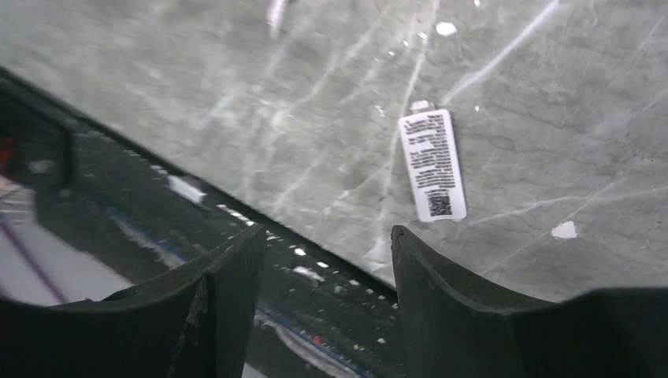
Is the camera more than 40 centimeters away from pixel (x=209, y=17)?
no
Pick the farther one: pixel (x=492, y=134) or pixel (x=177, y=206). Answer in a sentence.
Of the pair pixel (x=492, y=134) and pixel (x=177, y=206), the one farther out is pixel (x=177, y=206).
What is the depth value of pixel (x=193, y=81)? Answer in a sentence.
The distance from the camera to pixel (x=193, y=81) is 21.3 centimeters.
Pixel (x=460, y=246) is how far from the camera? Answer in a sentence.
From the viewpoint of this photo, pixel (x=460, y=246) is 17.6 centimeters away.
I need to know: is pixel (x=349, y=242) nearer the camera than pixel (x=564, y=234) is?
no
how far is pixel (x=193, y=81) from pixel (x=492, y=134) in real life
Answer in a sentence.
The direct distance between pixel (x=492, y=134) and pixel (x=193, y=81) works out to 17.7 centimeters.
